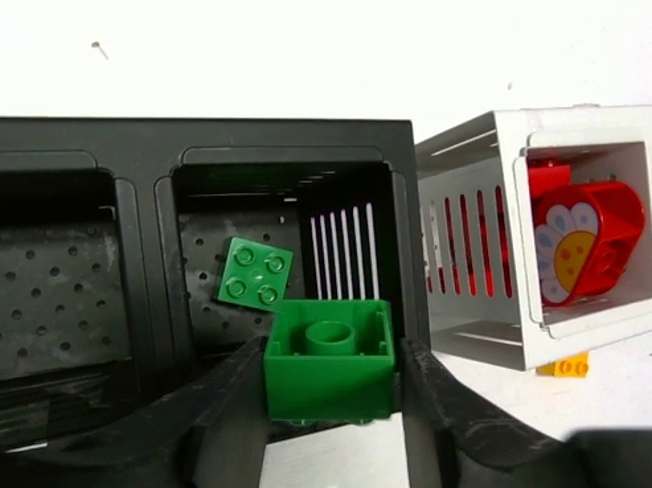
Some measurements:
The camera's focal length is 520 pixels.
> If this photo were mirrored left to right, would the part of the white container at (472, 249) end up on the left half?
yes
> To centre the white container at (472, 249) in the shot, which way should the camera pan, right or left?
right
